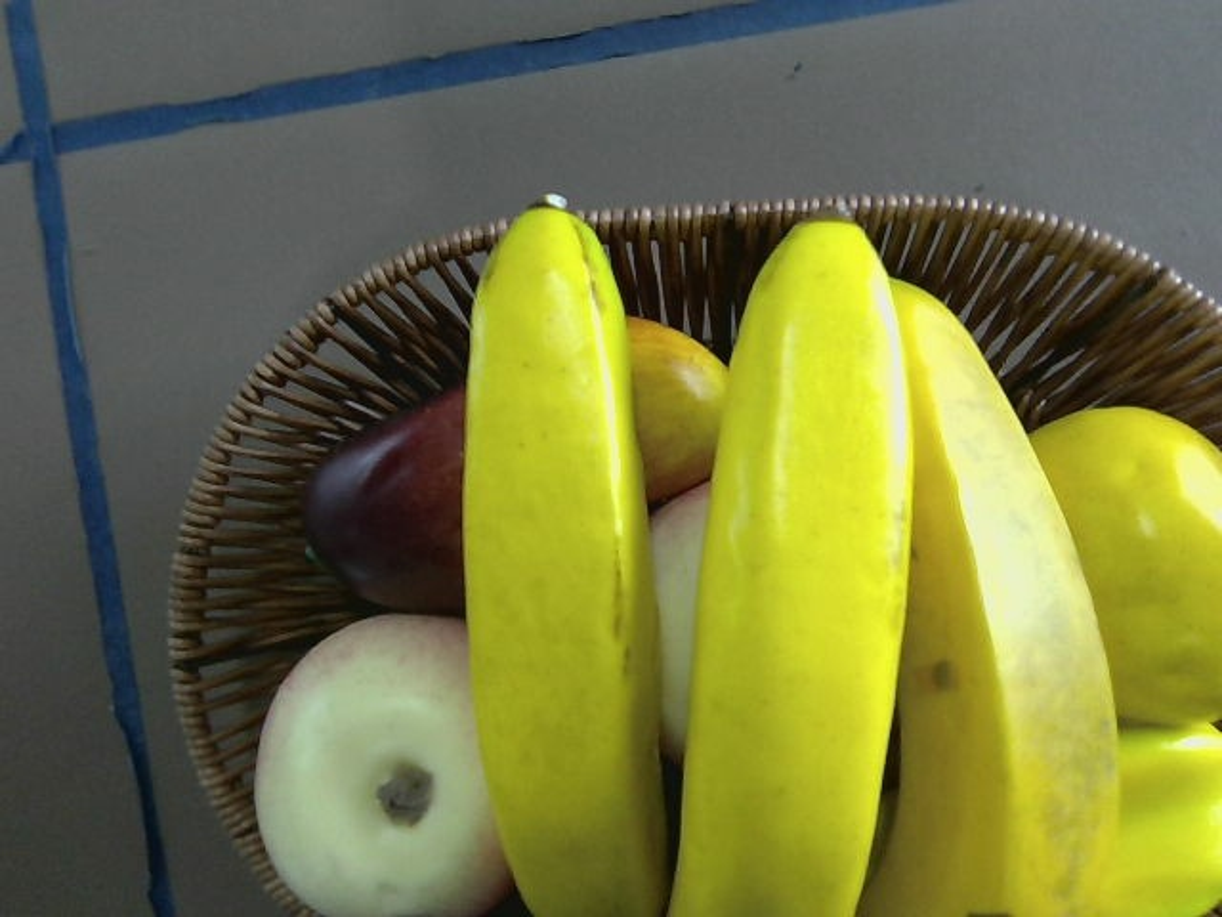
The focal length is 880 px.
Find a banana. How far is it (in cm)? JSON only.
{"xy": [562, 610], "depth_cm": 17.7}
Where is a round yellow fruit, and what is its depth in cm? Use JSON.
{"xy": [1135, 476], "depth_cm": 19.8}
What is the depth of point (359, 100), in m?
0.277
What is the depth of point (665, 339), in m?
0.228
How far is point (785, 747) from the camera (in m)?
0.162
